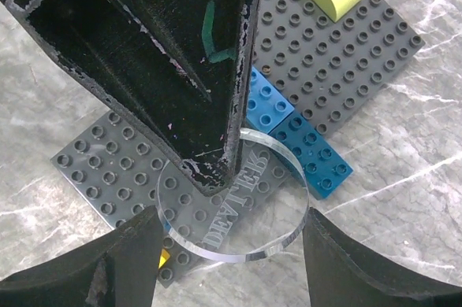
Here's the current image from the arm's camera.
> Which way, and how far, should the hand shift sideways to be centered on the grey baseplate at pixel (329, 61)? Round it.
Taken left-right from the claw, the grey baseplate at pixel (329, 61) is located 7 centimetres to the right.
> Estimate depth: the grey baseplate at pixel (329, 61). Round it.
Looking through the camera, the grey baseplate at pixel (329, 61) is about 28 centimetres away.
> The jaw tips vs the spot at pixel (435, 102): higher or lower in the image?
In the image, the jaw tips appear lower than the spot at pixel (435, 102).
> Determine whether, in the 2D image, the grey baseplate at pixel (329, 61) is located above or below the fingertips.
In the 2D image, the grey baseplate at pixel (329, 61) is above the fingertips.
